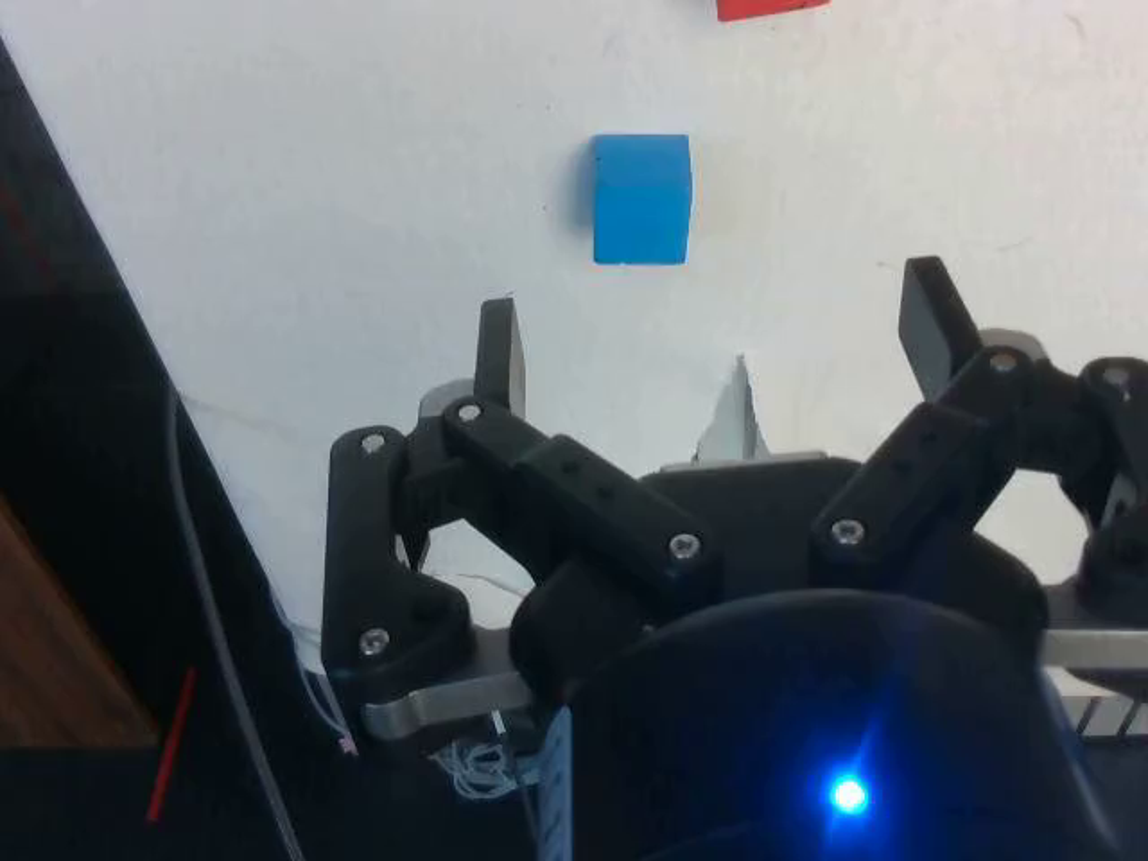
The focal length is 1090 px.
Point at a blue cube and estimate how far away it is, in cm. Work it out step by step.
Location: (643, 180)
Endpoints: (643, 135), (643, 262)
Size in the image = 262 - 135 = 127 px
Physical size ≈ 6.7 cm
Depth = focal length * physical size / size in the image = 1090 * 6.7 / 127 = 57.5 cm
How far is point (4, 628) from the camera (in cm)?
96.9
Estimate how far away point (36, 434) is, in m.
1.534
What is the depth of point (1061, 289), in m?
0.656
